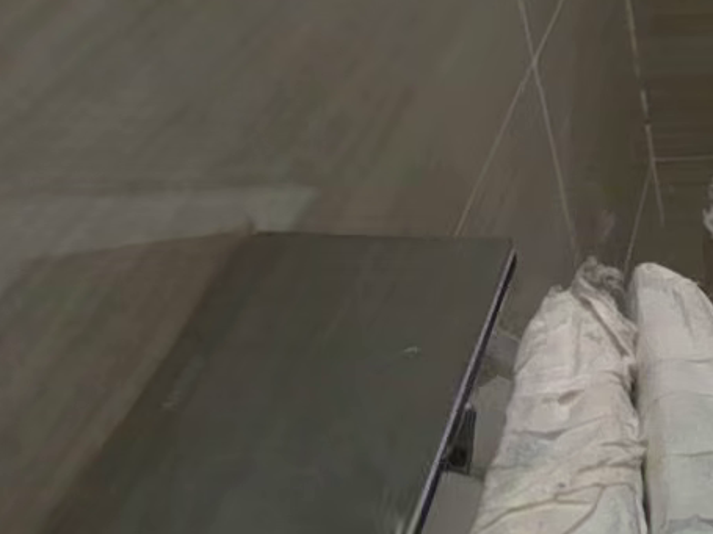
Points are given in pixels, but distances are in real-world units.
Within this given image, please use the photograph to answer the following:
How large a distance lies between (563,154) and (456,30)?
23.9cm

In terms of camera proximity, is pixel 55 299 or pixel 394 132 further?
pixel 394 132

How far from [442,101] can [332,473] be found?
1.125ft

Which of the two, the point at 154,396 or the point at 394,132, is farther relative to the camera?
the point at 394,132

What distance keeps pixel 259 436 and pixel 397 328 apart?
0.185 ft

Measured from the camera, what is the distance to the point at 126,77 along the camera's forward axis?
34.3 centimetres

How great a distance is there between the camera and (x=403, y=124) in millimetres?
537

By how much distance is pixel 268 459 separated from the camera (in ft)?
0.96

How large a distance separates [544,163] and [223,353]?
480mm

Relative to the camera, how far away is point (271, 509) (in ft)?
0.91

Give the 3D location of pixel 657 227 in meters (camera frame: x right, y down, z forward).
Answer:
(0.361, -0.048, 1.191)

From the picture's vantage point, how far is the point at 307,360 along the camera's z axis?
326 millimetres

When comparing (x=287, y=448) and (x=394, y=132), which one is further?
(x=394, y=132)

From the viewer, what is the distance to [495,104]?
0.67 meters

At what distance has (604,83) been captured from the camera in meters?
0.97

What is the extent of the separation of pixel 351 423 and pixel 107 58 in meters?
0.14

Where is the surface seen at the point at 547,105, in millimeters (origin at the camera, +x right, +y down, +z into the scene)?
(148, -123, 779)

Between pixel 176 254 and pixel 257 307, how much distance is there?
0.107ft

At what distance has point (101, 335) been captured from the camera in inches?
12.80

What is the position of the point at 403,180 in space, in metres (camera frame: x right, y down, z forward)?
(0.026, -0.043, 0.533)

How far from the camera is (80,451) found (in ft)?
1.02
